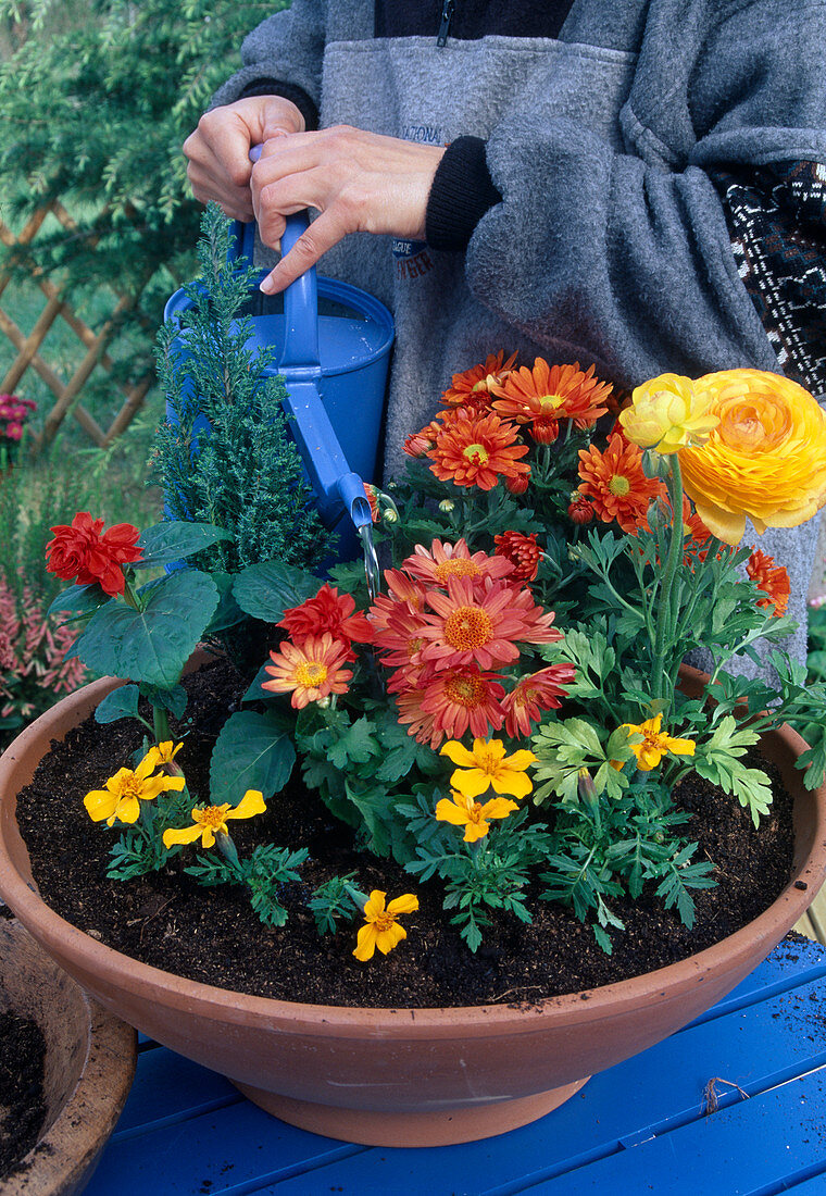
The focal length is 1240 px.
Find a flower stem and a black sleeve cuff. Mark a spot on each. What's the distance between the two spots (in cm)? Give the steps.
Flower stem: pixel (668, 578), depth ≈ 69.5 cm
Black sleeve cuff: pixel (459, 195), depth ≈ 88.7 cm
Difference across the image ≈ 29.8 cm
Depth difference = 88.7 - 69.5 = 19.2 cm
Straight-line distance = √(difference across the image² + depth difference²) = √(29.8² + 19.2²) = 35.4 cm
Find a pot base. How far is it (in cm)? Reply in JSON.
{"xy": [411, 1122], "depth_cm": 74.8}
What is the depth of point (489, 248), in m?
0.867
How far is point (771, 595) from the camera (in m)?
0.843
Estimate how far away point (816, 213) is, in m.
0.827
